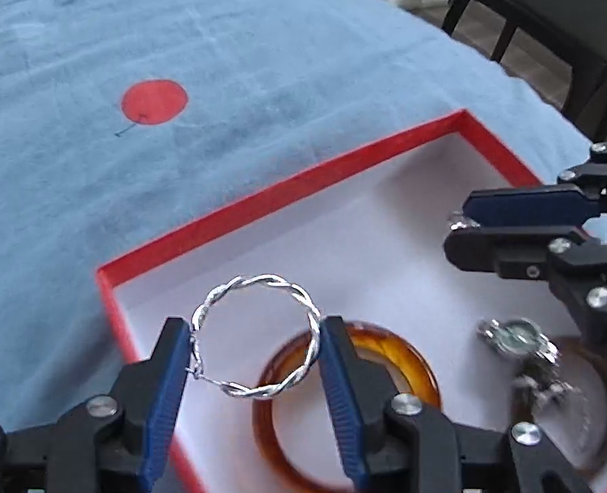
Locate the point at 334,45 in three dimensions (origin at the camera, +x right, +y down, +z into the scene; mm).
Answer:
(28, -161, 305)

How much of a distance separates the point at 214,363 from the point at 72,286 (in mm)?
75

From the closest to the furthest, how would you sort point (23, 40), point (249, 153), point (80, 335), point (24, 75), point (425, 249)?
point (80, 335)
point (425, 249)
point (249, 153)
point (24, 75)
point (23, 40)

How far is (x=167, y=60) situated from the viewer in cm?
27.3

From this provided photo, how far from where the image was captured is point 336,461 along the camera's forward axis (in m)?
0.148

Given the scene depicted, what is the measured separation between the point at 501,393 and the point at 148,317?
0.536ft

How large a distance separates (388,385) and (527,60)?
173.9cm

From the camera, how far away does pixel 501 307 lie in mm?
192

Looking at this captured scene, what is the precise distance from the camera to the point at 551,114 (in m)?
0.309

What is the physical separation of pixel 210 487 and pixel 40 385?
0.081 metres

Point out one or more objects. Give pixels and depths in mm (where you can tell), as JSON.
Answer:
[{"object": "watch", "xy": [523, 346], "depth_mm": 172}, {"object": "amber bangle", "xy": [402, 360]}, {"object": "brown bangle", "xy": [604, 407]}, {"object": "blue patterned bedspread", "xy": [26, 91], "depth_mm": 241}, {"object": "twisted silver bangle", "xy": [261, 289]}, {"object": "red box", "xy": [275, 188], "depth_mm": 169}]

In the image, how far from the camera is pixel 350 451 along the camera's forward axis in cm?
8.0

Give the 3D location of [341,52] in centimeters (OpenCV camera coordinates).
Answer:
(3.3, -15.1, 29.8)

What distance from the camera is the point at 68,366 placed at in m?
0.147

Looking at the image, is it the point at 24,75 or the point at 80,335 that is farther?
the point at 24,75

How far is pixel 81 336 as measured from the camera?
155mm

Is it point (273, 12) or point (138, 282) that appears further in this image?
point (273, 12)

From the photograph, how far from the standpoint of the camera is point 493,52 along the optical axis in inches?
48.19
